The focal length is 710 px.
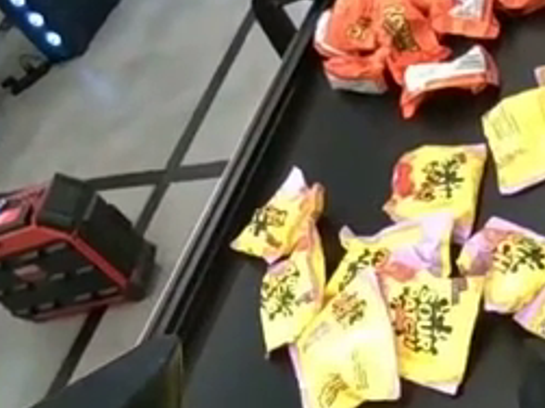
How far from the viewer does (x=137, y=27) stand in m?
3.40

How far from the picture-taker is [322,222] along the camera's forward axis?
512 mm

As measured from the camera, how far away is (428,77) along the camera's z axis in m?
0.52

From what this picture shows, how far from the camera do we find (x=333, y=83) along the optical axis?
23.62 inches

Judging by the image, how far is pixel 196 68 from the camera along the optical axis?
278.0 cm

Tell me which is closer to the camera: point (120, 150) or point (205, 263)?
point (205, 263)

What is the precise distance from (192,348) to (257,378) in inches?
2.86

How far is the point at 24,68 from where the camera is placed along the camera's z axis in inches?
144.54

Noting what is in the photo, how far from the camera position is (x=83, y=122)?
303.2 centimetres

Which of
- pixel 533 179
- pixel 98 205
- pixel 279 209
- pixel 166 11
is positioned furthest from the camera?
pixel 166 11

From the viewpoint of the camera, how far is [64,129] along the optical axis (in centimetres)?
309.4

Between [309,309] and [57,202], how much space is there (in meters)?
1.51

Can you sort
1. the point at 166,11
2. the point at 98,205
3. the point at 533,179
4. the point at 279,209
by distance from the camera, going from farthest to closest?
the point at 166,11, the point at 98,205, the point at 279,209, the point at 533,179

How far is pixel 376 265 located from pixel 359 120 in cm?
17.3

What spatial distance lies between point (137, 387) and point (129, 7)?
3.75 meters

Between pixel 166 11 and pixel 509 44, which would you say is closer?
pixel 509 44

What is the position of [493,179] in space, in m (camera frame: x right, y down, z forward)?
(0.141, -0.016, 0.448)

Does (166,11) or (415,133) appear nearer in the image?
(415,133)

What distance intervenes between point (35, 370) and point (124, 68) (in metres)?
1.55

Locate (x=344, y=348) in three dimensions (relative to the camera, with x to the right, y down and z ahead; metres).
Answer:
(0.041, 0.084, 0.401)

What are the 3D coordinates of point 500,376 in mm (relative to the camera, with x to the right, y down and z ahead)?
(118, 90, 356)

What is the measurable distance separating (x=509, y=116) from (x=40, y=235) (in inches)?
61.63

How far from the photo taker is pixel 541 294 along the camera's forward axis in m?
0.35
